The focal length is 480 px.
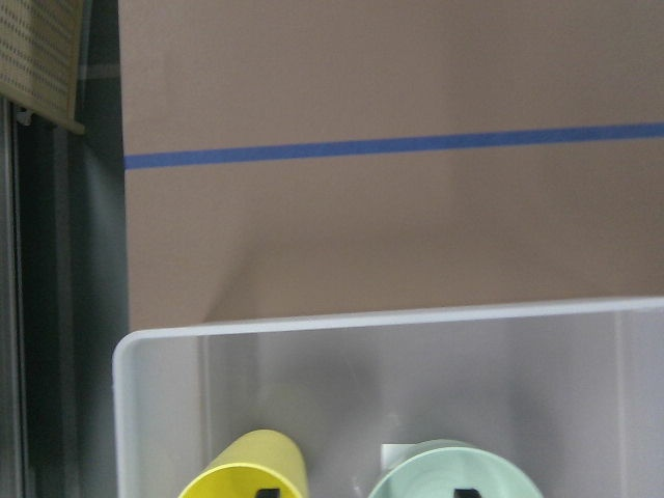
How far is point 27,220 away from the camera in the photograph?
3.905 ft

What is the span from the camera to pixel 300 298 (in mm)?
341

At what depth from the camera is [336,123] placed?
0.34 m

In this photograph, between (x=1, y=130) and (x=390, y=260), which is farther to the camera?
(x=1, y=130)

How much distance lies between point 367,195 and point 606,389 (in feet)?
0.70

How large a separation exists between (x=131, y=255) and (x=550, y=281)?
29.5 cm

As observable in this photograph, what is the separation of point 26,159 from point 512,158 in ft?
4.08

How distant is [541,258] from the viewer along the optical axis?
0.34 metres

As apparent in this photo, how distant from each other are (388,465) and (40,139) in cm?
122.6

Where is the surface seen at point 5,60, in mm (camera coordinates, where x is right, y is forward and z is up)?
(-636, 932, 372)

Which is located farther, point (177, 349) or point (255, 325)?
point (177, 349)

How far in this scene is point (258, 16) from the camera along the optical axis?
0.34 metres

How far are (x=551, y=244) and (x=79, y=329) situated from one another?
1157 millimetres

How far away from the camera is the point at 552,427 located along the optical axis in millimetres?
333

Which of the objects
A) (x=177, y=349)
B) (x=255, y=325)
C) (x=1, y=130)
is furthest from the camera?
(x=1, y=130)

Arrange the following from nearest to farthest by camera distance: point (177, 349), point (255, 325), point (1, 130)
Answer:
point (255, 325)
point (177, 349)
point (1, 130)

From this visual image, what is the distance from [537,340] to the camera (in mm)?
334

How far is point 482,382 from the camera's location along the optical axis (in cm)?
33.5

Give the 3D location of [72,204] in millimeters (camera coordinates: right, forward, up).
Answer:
(-641, 1188, 116)

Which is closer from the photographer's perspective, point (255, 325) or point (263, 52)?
point (255, 325)

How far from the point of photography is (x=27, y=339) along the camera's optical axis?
3.872 feet

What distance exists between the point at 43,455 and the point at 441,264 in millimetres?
1242

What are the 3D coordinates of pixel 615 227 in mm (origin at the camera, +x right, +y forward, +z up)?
(197, 335, 17)
